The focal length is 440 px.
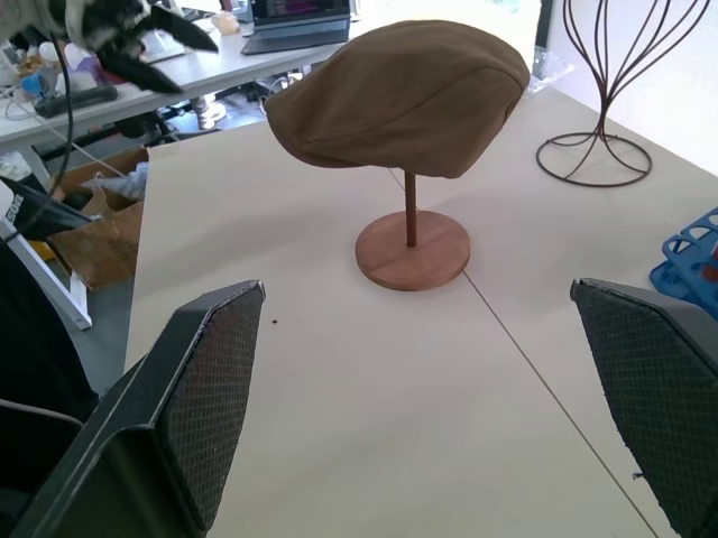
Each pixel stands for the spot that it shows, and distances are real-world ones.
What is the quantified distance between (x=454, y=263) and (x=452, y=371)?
0.144m

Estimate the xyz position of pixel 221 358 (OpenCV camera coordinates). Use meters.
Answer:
(-0.023, 0.016, 0.077)

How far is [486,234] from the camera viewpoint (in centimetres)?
56.7

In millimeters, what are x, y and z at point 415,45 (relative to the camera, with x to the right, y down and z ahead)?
(53, -191, 377)

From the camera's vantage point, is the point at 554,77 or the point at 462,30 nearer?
the point at 462,30

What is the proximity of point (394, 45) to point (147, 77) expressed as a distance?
235 millimetres

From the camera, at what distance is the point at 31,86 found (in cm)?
127.5

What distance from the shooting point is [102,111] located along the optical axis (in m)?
1.213

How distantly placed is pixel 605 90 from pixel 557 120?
0.545ft

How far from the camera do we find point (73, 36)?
1.233 feet

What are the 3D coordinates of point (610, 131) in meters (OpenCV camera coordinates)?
(0.423, -0.224, 0.723)

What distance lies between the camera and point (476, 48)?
0.383 m

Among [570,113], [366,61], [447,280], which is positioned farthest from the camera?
[570,113]

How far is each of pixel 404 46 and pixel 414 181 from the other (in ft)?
0.499

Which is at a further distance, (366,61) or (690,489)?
(366,61)

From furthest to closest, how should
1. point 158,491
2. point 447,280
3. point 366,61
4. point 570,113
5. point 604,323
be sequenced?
point 570,113 → point 447,280 → point 366,61 → point 604,323 → point 158,491

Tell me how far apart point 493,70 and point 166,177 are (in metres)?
0.608

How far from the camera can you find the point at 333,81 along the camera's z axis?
15.27 inches

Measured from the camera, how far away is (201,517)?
0.216 feet

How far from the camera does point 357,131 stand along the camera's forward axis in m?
0.372

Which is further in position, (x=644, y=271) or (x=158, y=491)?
(x=644, y=271)

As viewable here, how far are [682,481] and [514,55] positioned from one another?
1.406 feet

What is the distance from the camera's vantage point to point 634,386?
0.265 ft
